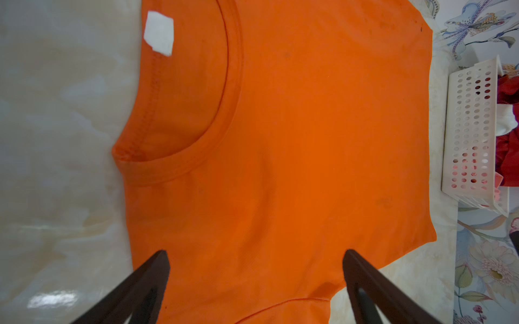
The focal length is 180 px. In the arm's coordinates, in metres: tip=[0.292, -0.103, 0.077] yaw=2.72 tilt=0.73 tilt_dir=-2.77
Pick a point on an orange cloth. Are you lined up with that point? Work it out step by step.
Orange cloth: at (271, 152)
Going straight down, the gripper lands at: (214, 225)
Error right in the picture ≈ 0.055 m
Error up in the picture ≈ 0.058 m
Picture right, in the arm's axes = (cos(yaw), sin(yaw)) = (cos(2.72), sin(2.72)) = (-0.912, 0.409)
Picture up, in the arm's axes = (-sin(yaw), cos(yaw)) = (-0.409, -0.912)
Move = error right · picture right + error up · picture up = 0.055 · (-0.912, 0.409) + 0.058 · (-0.409, -0.912) = (-0.074, -0.030) m
Goal = tip + move = (0.292, -0.103) + (-0.074, -0.030) = (0.218, -0.133) m
Distance to move = √((-0.074)² + (-0.030)²) = 0.080 m
Lined up (within 0.02 m)? 0.080 ≥ 0.02, so no
